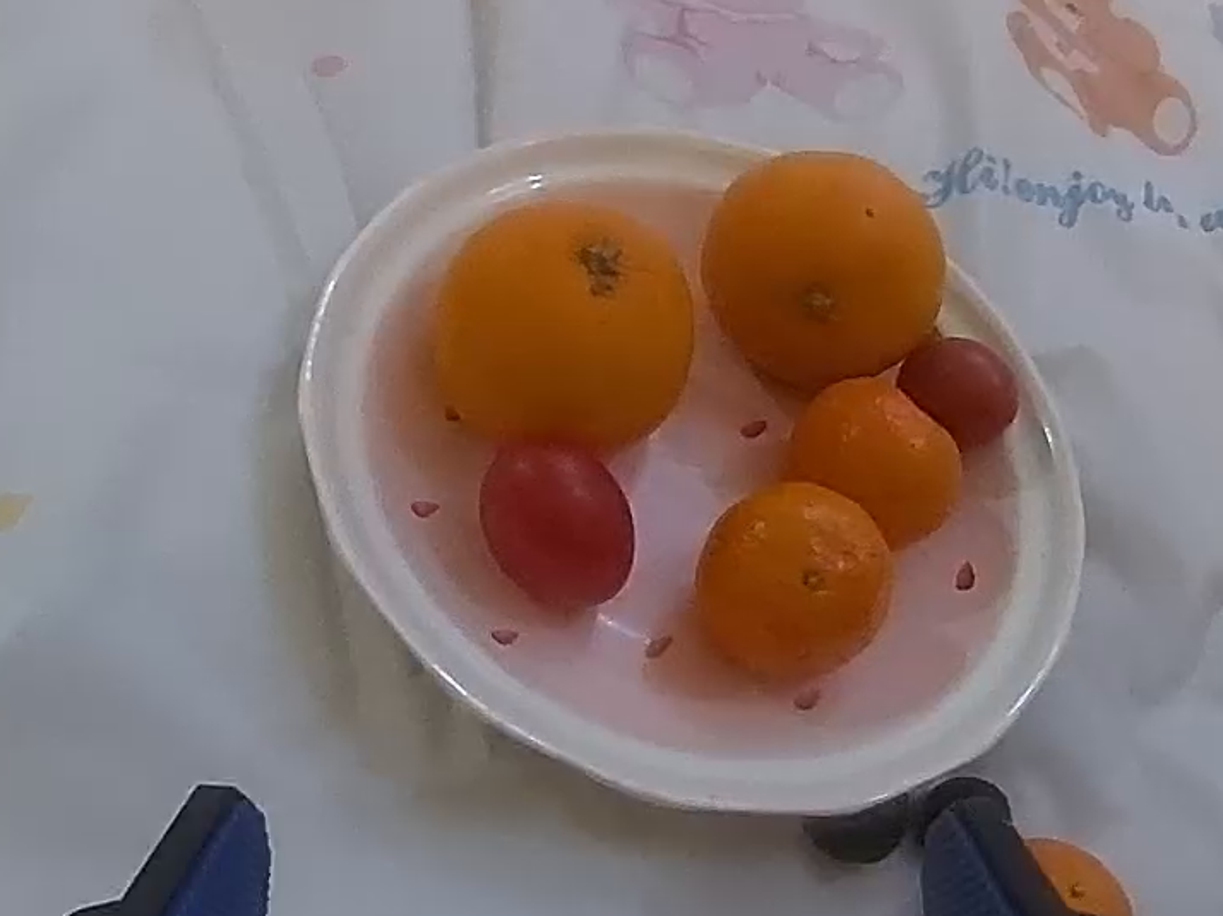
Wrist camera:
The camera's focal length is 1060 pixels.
Question: If the gripper fingers can only open to 0.049 m, is the tomato @ column 552, row 505 too wide to fit between them? (Y/N)
Answer: N

Question: As the camera sees it, how much left or right, up or down, and forward or back does the plate @ column 619, row 690 need to travel to get to the tomato @ column 552, row 505? (Unit: m) Positive means left and up and forward.
Answer: (0.014, 0.040, -0.010)

